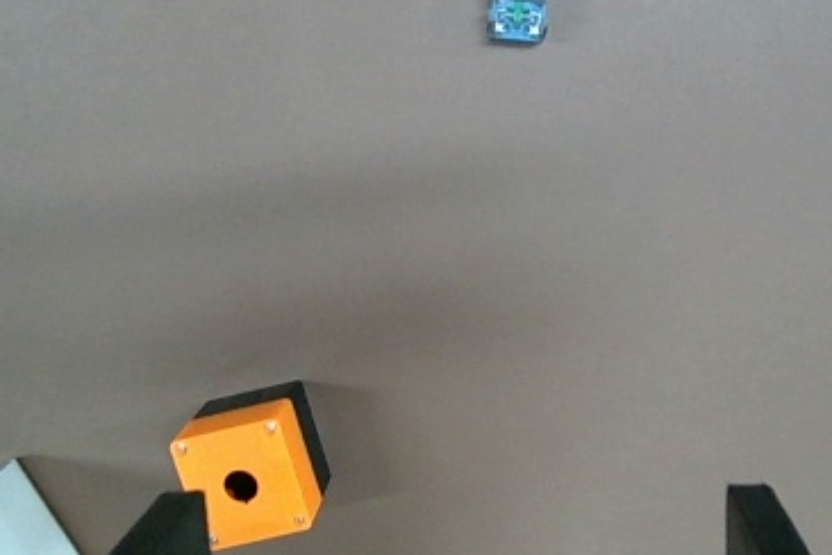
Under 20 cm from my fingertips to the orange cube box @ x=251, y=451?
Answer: Nope.
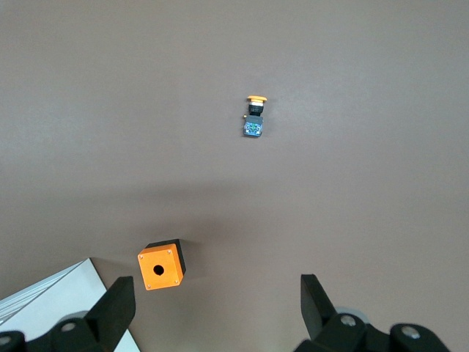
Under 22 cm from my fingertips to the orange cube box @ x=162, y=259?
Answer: Nope.
